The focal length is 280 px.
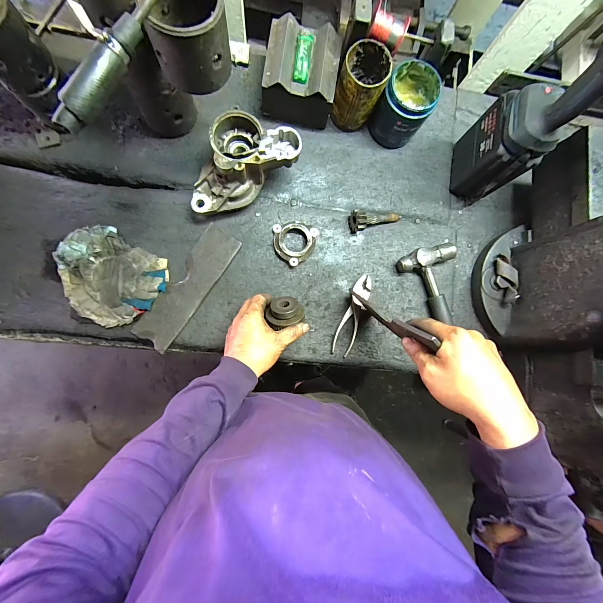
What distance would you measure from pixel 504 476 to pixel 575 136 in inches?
20.84

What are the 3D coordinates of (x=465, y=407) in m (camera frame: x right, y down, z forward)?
(0.165, 0.108, 0.288)

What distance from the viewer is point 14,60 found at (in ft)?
1.192

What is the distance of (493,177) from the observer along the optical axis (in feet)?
1.595

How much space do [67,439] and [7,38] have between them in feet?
4.091

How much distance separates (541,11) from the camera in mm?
536

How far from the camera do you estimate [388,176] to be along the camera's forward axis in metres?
0.552

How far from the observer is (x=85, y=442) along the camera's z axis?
1.154m

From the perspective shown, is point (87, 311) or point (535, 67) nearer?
point (87, 311)

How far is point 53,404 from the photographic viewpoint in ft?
3.961

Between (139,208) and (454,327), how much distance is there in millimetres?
531

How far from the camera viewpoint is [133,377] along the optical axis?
4.109 feet

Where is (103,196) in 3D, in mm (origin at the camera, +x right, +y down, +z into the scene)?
(-346, -183, 500)

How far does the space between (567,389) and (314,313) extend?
398mm

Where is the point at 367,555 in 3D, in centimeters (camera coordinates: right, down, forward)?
(4.6, 17.5, 19.7)

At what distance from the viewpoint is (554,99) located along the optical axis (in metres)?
0.395

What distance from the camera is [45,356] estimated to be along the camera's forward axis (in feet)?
3.862

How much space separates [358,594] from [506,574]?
0.206 m

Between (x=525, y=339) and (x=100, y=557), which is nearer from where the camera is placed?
(x=100, y=557)

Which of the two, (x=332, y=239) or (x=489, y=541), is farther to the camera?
(x=332, y=239)

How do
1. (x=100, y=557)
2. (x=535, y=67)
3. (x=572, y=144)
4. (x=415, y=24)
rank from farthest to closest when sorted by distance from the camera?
1. (x=535, y=67)
2. (x=415, y=24)
3. (x=572, y=144)
4. (x=100, y=557)

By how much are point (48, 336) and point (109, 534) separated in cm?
38.1

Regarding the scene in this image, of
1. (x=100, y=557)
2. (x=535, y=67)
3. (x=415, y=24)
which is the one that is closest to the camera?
(x=100, y=557)
